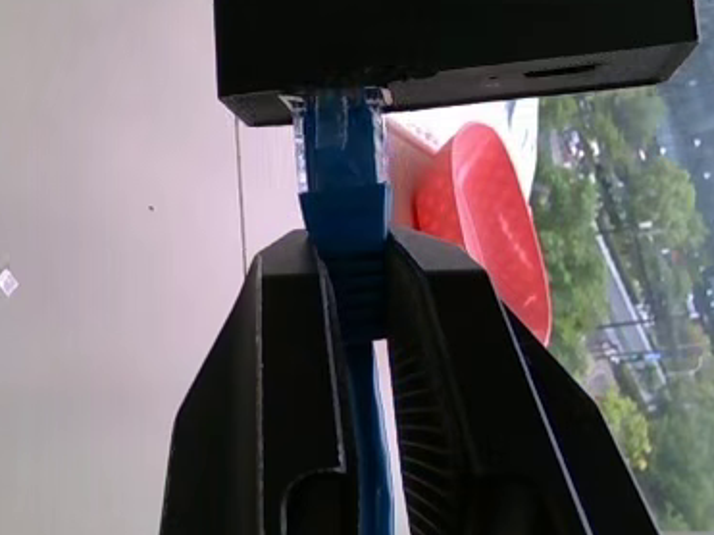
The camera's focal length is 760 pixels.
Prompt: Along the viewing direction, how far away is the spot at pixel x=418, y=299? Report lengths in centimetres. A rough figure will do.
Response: 8 centimetres, roughly.

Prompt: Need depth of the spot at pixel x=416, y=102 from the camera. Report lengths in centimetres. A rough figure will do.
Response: Looks like 10 centimetres.

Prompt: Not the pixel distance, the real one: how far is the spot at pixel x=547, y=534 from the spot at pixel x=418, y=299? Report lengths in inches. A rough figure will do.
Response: About 1 inch.

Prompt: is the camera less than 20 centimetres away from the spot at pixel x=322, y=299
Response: Yes

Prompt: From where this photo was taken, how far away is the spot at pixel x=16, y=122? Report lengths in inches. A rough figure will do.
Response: That's 9 inches.

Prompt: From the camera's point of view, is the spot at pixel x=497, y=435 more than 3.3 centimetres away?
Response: Yes

